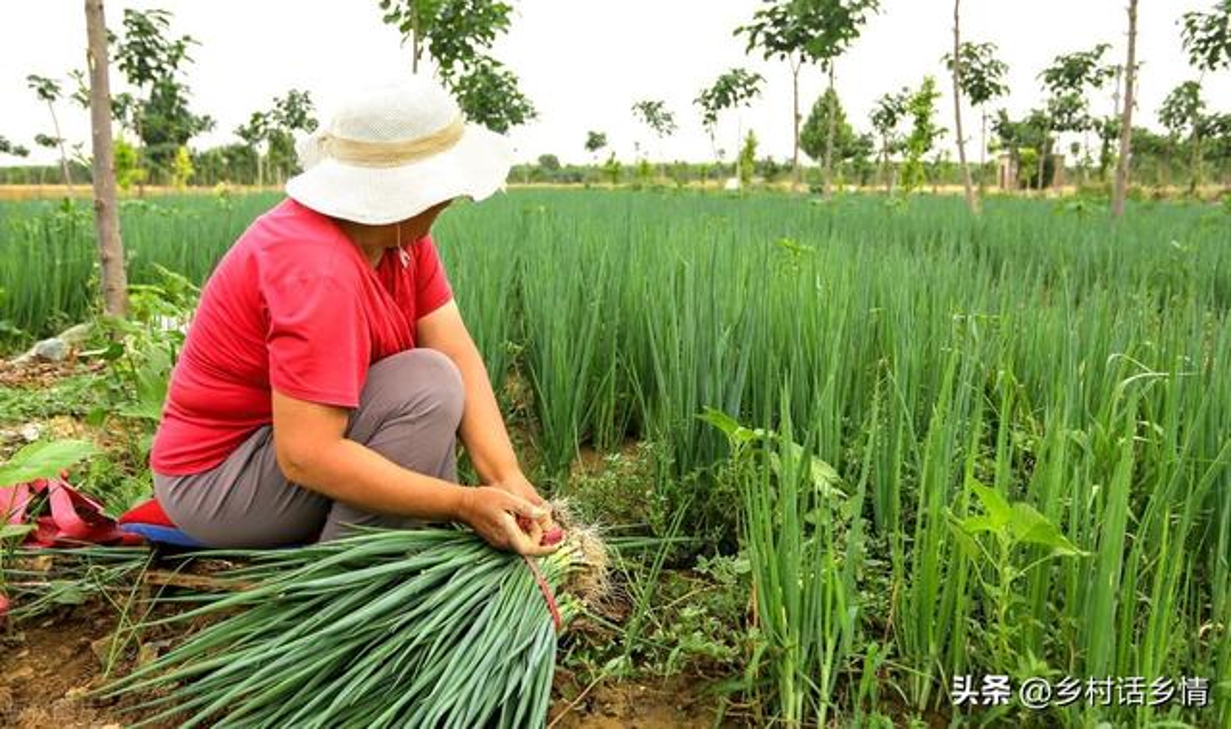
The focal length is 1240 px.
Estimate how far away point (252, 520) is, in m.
1.958
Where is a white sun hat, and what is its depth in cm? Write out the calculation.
Location: (399, 156)
Edges: (287, 181), (506, 139)
Size in the image = sqrt((506 - 287)^2 + (181 - 139)^2) = 223 px
Real size: about 33.3 cm
Depth = focal length * real size / size in the image = 1240 * 33.3 / 223 = 185.2 cm
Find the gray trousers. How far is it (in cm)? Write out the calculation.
Location: (304, 514)
Edges: (181, 529), (462, 395)
Size in the image = sqrt((462 - 181)^2 + (529 - 395)^2) = 311 px
Real size: about 49.2 cm
Depth = focal length * real size / size in the image = 1240 * 49.2 / 311 = 196.2 cm
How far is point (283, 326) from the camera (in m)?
1.736
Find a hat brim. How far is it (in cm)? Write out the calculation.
Location: (406, 181)
Edges: (291, 197), (512, 160)
Size in the image = sqrt((512 - 291)^2 + (197 - 160)^2) = 224 px
Real size: about 33.2 cm
Depth = focal length * real size / size in the image = 1240 * 33.2 / 224 = 183.8 cm
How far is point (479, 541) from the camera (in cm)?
185.9
